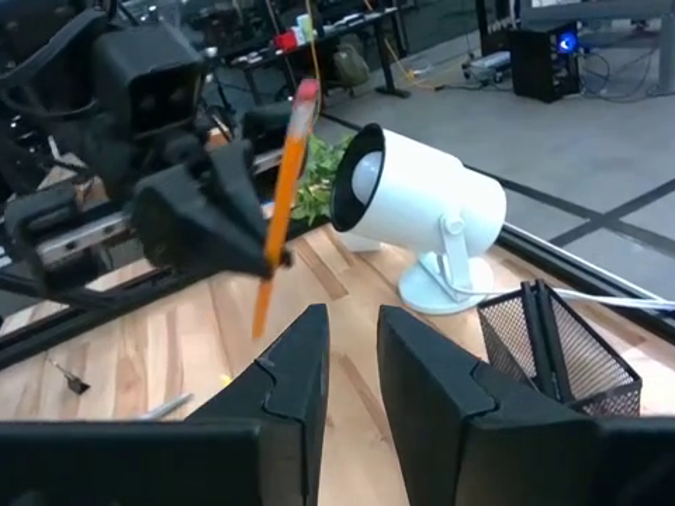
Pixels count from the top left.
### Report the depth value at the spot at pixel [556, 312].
0.324 m.

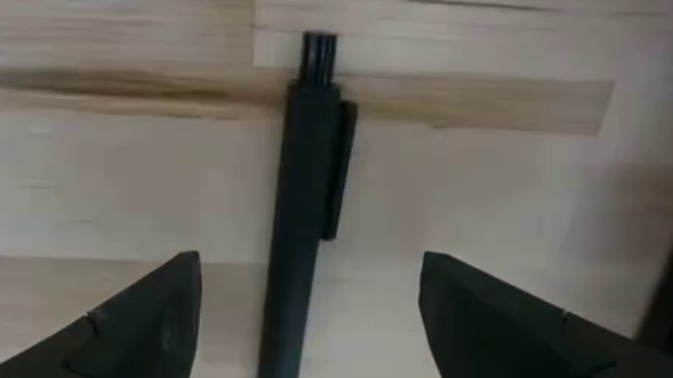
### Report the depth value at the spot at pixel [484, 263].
0.117 m.

